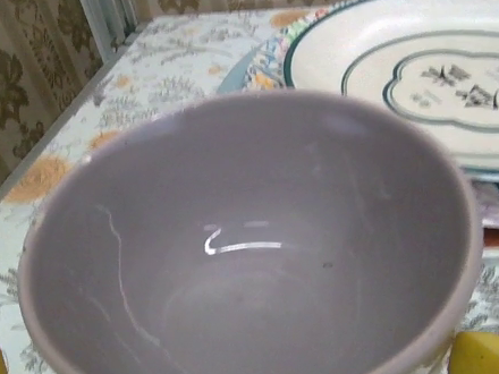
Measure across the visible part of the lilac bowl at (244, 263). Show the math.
Physical size ≈ 10.2 cm
Opposite edges: (18, 279), (475, 279)
Size in the image = 475 − 18 = 457 px
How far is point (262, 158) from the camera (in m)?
0.149
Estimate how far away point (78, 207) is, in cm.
13.0
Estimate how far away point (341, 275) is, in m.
0.142
